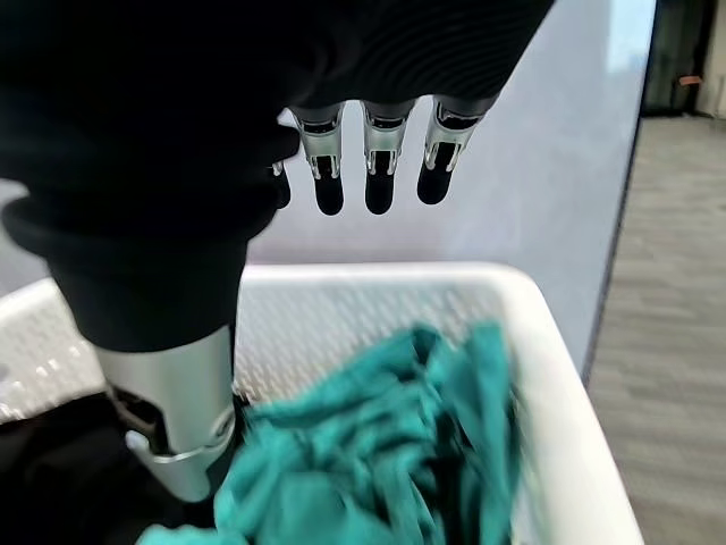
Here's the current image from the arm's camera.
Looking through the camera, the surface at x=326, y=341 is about 0.332 m away.
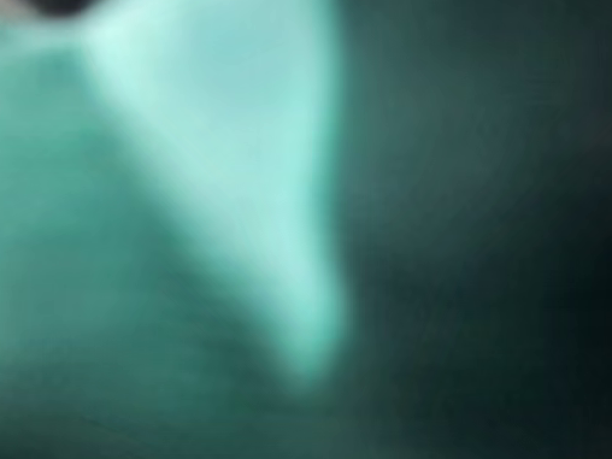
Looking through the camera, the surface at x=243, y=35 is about 0.084 m away.
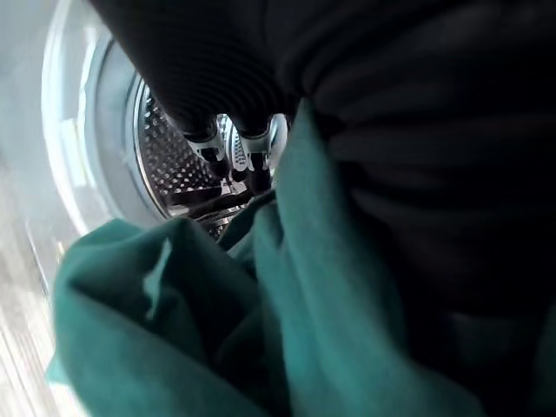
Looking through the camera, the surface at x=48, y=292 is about 0.541 m away.
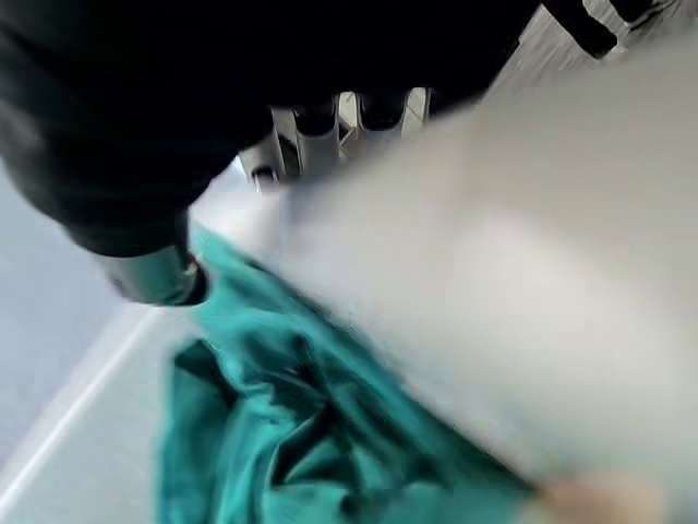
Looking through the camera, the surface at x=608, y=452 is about 0.085 m away.
